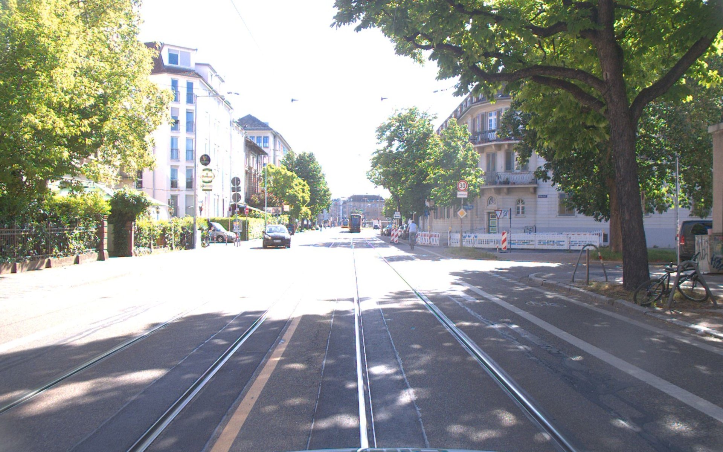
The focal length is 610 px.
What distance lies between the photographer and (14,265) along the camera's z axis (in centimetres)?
1730

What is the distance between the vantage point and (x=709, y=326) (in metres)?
9.62

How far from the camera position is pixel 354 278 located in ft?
58.2

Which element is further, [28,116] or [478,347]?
[28,116]

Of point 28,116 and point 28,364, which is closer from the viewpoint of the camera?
point 28,364

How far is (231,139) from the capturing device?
77071 millimetres

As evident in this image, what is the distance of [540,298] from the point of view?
13450mm

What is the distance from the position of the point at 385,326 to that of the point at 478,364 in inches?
105

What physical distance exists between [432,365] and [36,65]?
14.4 meters

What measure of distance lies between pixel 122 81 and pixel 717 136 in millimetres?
18101

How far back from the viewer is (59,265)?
20.0 metres

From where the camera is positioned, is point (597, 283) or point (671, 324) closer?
point (671, 324)

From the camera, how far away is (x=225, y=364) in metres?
6.78

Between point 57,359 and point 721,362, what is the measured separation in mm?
7725

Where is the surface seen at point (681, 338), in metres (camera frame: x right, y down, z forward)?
(4.53, 1.60, 8.76)

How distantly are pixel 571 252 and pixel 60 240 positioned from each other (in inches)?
1049

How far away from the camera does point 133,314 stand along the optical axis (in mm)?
10550

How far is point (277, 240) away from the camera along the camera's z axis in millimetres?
39507

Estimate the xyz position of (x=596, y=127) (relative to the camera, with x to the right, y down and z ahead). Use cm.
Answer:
(656, -258, 1741)

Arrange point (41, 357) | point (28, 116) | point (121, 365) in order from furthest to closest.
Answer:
point (28, 116)
point (41, 357)
point (121, 365)

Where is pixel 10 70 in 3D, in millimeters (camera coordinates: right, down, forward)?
(-9434, -3825, 16058)

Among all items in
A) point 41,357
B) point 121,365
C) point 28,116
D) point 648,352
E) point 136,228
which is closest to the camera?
point 121,365

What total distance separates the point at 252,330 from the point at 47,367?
3059 mm
